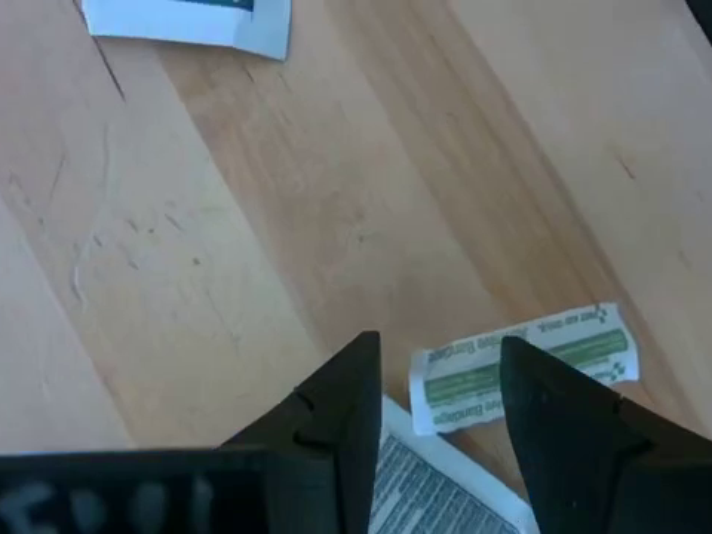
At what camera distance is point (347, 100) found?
12.5 cm

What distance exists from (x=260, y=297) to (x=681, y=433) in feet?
0.29

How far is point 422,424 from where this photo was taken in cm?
11.4

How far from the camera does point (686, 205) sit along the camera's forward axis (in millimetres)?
125

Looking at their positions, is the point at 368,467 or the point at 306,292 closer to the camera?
the point at 368,467

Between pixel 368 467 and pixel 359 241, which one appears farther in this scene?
pixel 359 241

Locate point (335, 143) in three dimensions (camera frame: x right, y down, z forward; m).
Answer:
(-0.005, -0.031, 0.123)

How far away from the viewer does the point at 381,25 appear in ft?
0.42

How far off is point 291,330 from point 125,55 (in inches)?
3.11

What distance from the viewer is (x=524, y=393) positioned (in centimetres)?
8.7

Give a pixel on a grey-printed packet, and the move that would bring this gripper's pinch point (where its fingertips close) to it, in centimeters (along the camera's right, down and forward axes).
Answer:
[429,497], offset (-0.3, 3.5, 0.5)

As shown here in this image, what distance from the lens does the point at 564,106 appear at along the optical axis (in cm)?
12.7

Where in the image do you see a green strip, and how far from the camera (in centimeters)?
(467, 384), 11.4 centimeters

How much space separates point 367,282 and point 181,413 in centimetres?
5.3

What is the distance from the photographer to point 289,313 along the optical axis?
11.8 centimetres

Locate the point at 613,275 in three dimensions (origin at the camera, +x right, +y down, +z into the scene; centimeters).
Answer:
(6.9, 0.2, 12.2)

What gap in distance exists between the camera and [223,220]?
0.12m

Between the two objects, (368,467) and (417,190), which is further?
(417,190)
